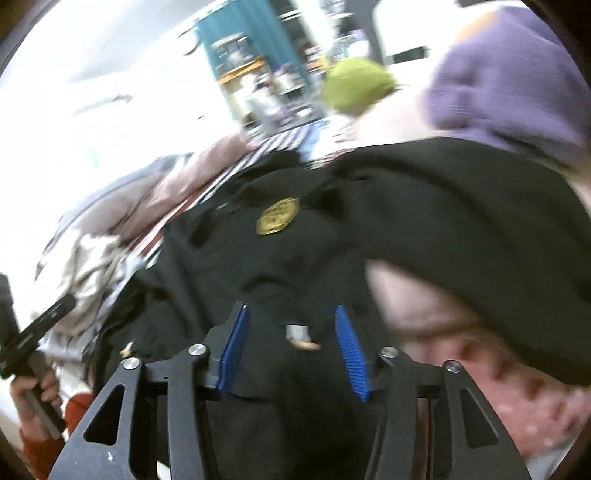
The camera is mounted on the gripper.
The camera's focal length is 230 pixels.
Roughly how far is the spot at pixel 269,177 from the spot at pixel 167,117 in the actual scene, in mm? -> roughly 3745 millimetres
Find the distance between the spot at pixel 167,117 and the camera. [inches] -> roughly 113.9 inches
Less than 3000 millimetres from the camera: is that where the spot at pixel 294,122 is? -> yes
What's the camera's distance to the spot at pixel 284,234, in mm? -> roughly 361 millimetres
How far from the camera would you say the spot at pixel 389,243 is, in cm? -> roughly 16.2 centimetres
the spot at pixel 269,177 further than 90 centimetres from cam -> no
